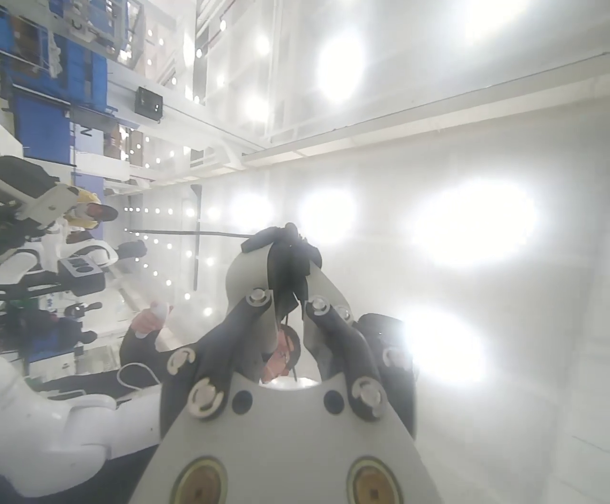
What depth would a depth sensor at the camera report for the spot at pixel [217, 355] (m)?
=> 0.07
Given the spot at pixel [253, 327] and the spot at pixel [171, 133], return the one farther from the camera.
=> spot at pixel [171, 133]
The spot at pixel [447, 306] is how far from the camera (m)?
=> 3.55
